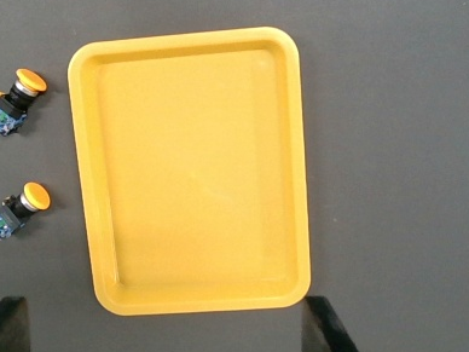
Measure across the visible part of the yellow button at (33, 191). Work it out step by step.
True size ≈ 3.9 cm
Opposite edges: (25, 184), (48, 206)
Apparent size = √((48 - 25)² + (206 - 184)²) = 32 px
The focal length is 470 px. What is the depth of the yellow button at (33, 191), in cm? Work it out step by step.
Depth = focal length · true size / apparent size = 470 · 3.9 / 32 = 57.3 cm
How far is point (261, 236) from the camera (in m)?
0.583
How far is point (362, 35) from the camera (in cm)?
54.1
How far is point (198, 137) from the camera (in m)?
0.569
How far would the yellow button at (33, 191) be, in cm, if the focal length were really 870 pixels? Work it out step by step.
Depth = focal length · true size / apparent size = 870 · 3.9 / 32 = 106.0 cm
